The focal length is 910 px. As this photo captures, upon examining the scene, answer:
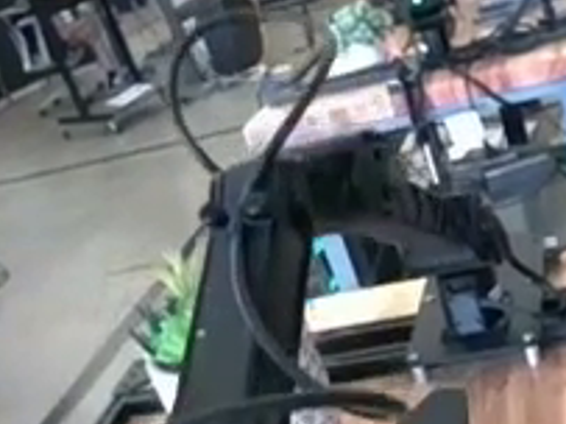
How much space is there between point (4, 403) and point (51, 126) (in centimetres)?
370.5

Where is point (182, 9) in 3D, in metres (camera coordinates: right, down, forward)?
(-0.604, -1.280, 6.117)

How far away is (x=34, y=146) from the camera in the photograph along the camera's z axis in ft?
20.768

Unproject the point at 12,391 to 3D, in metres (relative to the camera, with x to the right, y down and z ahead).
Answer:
(-0.905, 0.623, 3.297)

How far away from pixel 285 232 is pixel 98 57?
236.83 inches

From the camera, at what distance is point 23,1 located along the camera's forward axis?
5.942 meters

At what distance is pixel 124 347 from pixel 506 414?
2.716m

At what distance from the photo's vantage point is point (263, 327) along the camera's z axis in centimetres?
45.1

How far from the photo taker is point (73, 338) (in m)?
3.554

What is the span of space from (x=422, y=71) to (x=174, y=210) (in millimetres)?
2788

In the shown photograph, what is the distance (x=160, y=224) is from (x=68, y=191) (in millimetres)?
1208

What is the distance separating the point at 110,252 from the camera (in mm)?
4274

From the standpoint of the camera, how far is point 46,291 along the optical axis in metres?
4.085

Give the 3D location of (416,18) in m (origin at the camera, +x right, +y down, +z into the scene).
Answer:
(0.287, -0.411, 1.936)

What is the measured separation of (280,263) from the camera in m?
0.493

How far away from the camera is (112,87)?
252.96 inches

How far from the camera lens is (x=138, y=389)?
96.1 cm
